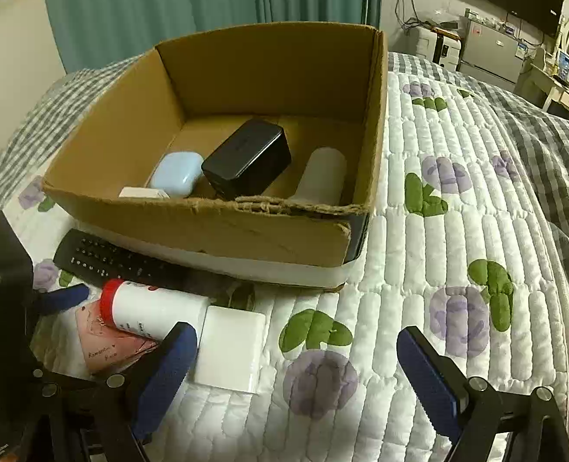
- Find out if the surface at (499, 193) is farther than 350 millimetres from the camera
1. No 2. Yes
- 1
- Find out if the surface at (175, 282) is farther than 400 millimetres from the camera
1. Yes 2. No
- 2
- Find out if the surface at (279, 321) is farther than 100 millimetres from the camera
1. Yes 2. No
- 1
